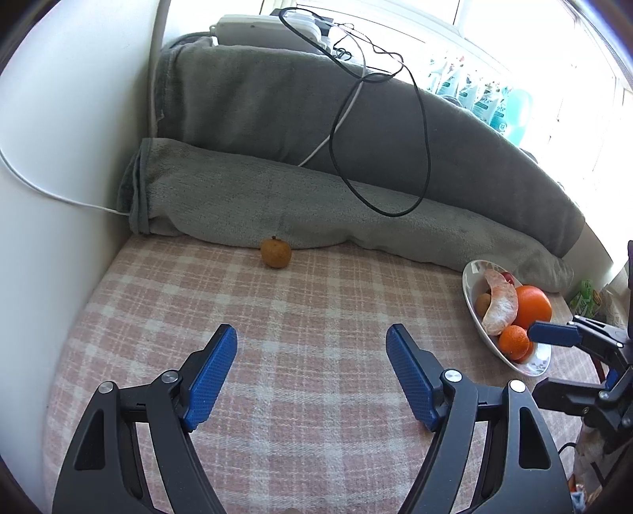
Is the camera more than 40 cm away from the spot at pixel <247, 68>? Nope
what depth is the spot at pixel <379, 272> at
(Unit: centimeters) Around 26.4 cm.
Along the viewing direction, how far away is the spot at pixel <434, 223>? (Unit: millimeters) 255 mm.
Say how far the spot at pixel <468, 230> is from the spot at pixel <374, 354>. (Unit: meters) About 0.207 m, straight-line.
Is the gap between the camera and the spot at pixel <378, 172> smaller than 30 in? Yep
